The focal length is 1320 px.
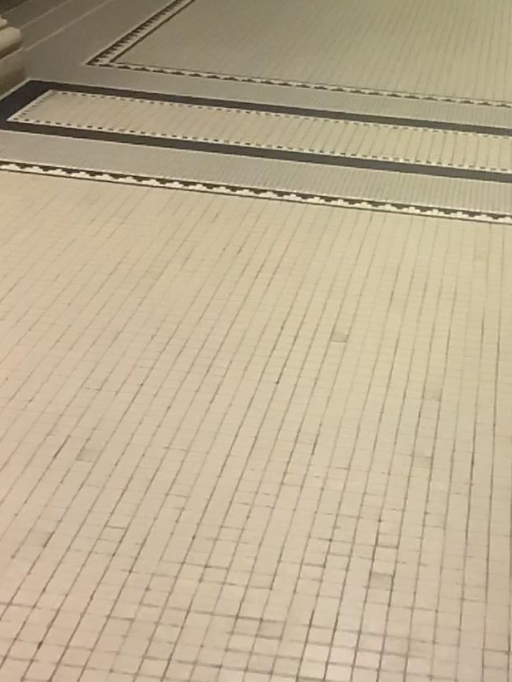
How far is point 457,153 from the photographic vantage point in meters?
4.78

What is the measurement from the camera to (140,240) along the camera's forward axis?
154 inches

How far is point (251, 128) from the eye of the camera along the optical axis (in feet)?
16.2

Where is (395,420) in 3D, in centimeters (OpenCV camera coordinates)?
(32, 18, 302)

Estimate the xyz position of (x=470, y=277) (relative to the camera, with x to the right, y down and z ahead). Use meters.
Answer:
(0.61, -0.18, 3.75)

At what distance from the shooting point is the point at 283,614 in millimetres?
2372

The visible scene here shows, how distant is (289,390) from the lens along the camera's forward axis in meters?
3.13

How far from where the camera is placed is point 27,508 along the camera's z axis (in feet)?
8.70

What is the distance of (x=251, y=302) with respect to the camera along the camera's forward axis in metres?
3.56

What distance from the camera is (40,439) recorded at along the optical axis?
2.89m

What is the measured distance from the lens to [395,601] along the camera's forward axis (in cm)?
241
